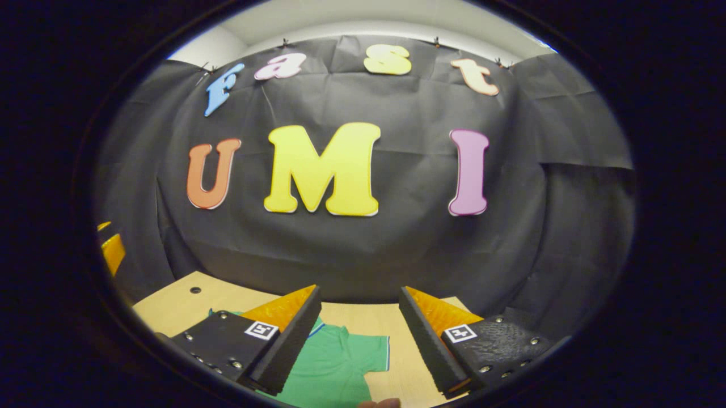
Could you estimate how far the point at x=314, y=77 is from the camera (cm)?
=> 50.7 centimeters
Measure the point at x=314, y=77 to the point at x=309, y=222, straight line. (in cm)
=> 62.1 centimeters
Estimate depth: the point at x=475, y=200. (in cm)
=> 51.6 centimeters
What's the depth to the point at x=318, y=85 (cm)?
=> 51.0 centimeters
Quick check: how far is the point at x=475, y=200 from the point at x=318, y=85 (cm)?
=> 72.2 centimeters
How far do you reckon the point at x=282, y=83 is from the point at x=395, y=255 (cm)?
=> 83.4 centimeters
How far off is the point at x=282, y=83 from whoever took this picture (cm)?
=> 49.6 centimeters
